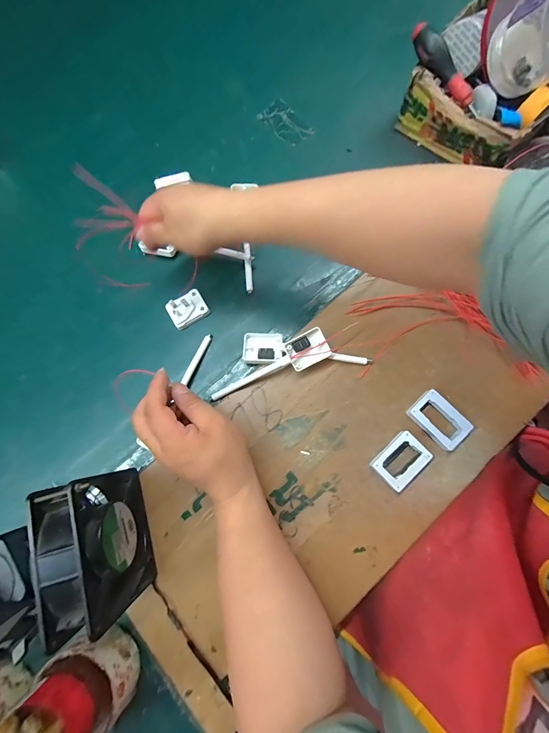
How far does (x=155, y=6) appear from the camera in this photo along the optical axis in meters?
0.58

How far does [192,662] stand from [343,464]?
10.03 inches

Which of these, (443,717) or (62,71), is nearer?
(443,717)

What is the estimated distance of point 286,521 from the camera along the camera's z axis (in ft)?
1.18

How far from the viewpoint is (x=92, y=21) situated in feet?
1.89

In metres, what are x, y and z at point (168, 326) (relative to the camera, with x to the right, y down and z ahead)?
(-0.138, -0.052, 0.416)

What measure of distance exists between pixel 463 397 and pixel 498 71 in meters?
0.39

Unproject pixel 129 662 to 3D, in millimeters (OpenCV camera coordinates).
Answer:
(-144, 295, 319)

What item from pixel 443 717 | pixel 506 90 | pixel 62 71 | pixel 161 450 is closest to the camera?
pixel 443 717

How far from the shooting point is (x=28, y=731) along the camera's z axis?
23.0 cm

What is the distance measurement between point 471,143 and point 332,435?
41.0 cm

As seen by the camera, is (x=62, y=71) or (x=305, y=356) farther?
(x=62, y=71)

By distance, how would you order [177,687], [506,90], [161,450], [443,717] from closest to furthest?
[443,717] < [161,450] < [177,687] < [506,90]

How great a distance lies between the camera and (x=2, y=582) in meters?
0.32

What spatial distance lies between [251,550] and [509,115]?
0.56 m

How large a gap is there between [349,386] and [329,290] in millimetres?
129

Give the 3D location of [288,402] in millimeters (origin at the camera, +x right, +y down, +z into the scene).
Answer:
(17, 43, 388)

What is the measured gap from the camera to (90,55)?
592 mm

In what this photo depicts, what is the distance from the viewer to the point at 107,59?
600mm

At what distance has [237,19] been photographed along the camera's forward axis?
58.3cm

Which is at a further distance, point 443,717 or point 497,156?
point 497,156

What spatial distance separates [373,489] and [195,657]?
25.4 centimetres

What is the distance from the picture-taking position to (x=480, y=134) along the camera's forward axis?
39.3 centimetres
